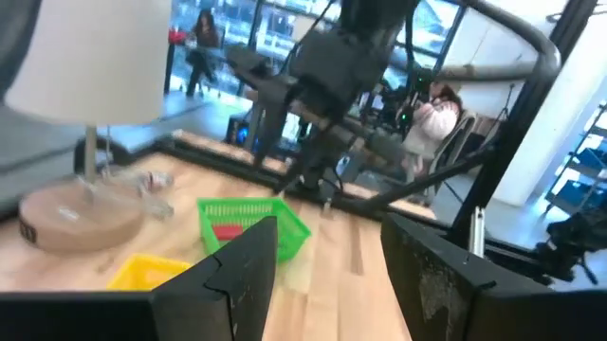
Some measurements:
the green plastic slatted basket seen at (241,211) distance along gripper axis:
0.362 m
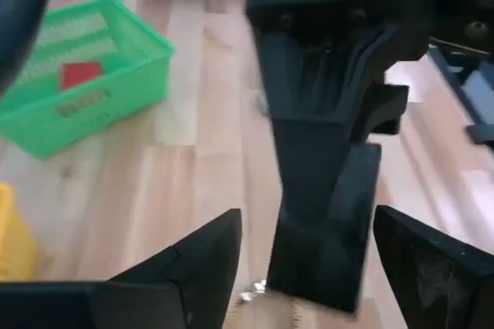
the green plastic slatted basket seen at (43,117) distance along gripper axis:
0.121 m
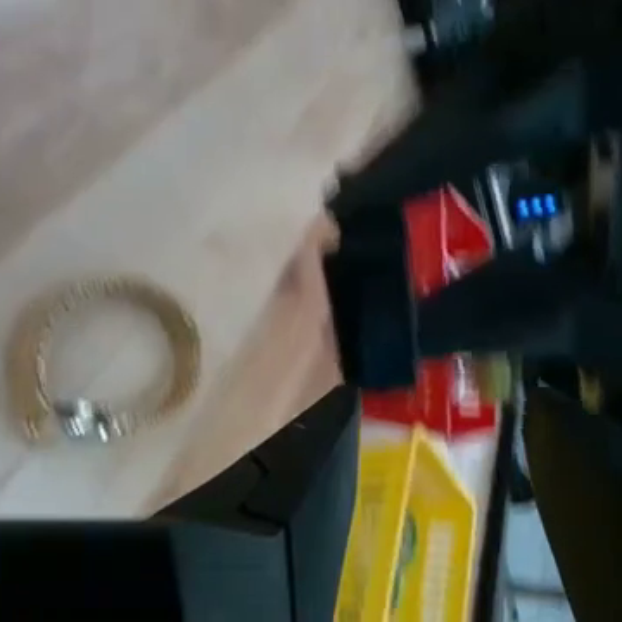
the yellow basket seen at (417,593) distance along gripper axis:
0.147 m
